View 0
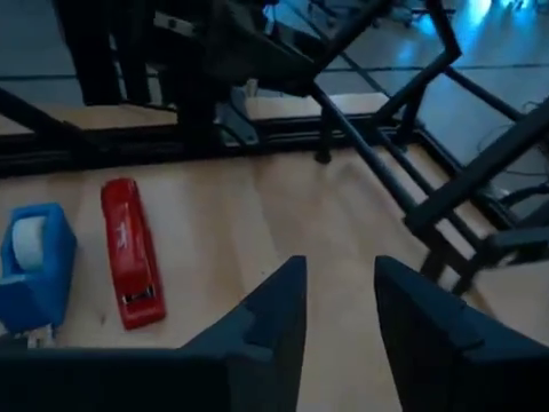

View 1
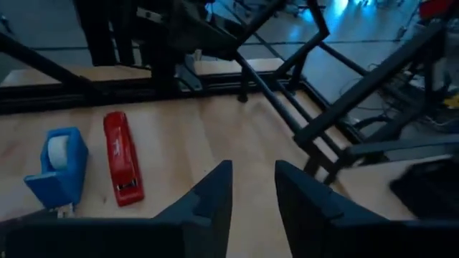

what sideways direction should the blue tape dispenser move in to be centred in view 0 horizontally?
right

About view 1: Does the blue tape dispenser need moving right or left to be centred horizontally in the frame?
right

